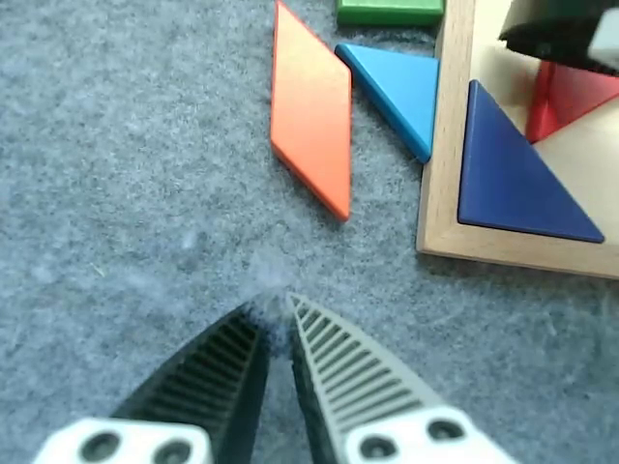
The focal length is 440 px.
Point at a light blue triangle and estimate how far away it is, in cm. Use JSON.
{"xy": [398, 81], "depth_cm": 13.9}
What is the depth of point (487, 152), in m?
0.14
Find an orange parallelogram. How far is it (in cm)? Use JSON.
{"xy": [310, 101], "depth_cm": 13.6}
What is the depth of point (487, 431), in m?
0.13
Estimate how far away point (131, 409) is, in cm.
8.3
